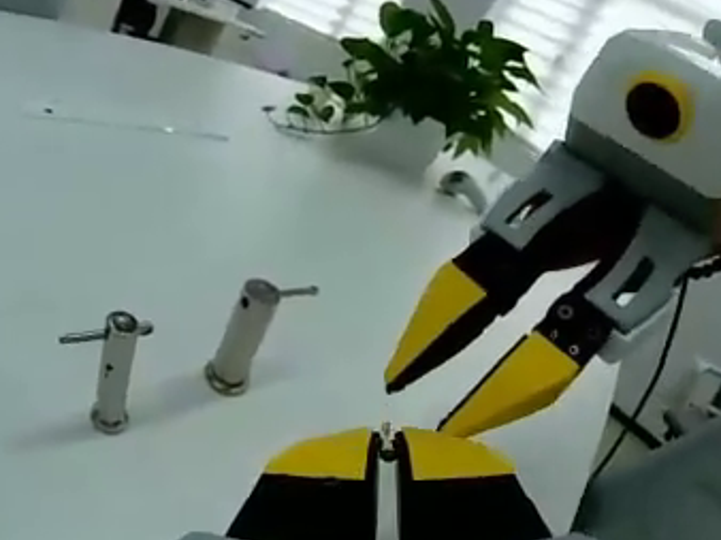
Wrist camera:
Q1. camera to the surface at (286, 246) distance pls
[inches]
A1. roughly 16.0in

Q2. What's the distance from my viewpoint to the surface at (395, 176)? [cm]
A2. roughly 84.4cm

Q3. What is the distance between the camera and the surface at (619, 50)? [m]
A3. roughly 0.128m

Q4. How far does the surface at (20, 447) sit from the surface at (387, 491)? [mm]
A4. roughly 182mm

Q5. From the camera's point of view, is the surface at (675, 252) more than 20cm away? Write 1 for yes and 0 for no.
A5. 0

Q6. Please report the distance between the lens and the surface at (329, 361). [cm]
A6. roughly 29.8cm

